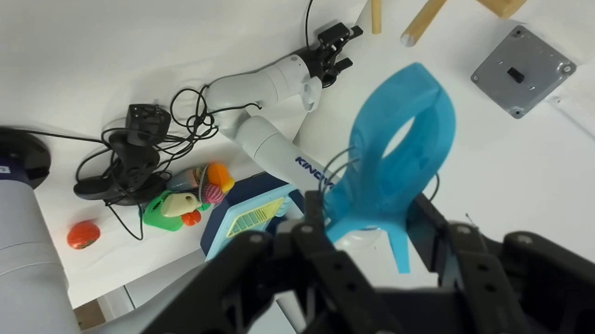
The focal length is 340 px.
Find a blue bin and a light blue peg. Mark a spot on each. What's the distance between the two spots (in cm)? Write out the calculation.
Blue bin: pixel (233, 217), depth ≈ 99.1 cm
Light blue peg: pixel (371, 195), depth ≈ 15.0 cm
Gap across the image ≈ 26.0 cm
Depth gap = 99.1 - 15.0 = 84.1 cm
Straight-line distance = √(gap across the image² + depth gap²) = √(26.0² + 84.1²) = 88.0 cm
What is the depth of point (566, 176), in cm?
57.1
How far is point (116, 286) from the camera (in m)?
1.14
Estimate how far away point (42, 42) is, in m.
0.41
